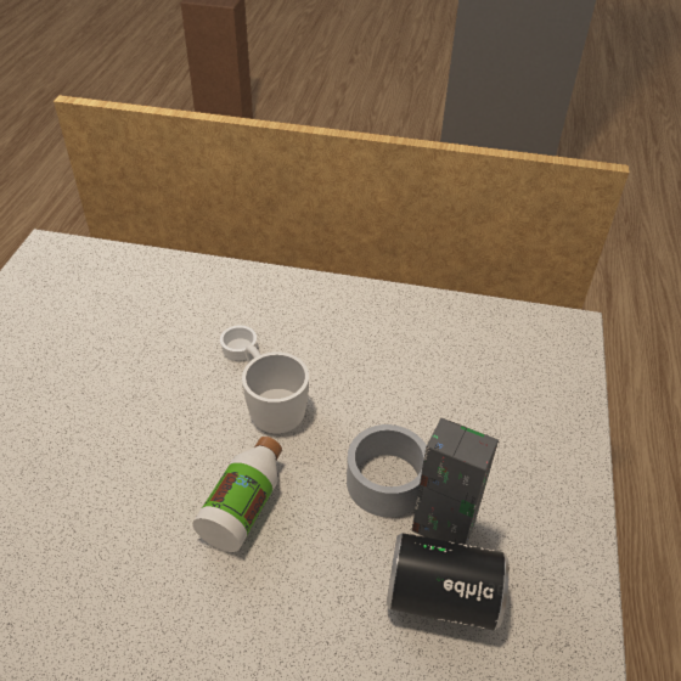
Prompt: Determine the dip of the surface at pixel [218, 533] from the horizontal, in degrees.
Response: 90

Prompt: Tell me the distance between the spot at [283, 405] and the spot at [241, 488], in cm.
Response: 12

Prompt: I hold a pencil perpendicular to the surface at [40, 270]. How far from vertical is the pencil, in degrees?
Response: 0

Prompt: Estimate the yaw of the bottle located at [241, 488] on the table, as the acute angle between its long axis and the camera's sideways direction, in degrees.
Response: 67

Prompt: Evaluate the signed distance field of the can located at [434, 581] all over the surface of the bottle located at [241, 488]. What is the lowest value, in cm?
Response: 15

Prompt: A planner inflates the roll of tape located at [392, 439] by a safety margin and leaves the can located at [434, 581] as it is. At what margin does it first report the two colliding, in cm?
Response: 5

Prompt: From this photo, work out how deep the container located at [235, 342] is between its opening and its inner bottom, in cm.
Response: 2

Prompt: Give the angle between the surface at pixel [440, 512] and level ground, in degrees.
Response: 90

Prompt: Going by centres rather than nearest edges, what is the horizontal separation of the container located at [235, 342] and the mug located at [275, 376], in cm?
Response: 12

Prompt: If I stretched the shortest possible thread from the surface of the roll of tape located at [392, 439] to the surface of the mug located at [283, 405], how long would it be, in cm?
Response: 8

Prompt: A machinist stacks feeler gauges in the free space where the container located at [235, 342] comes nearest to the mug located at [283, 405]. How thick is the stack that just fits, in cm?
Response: 2

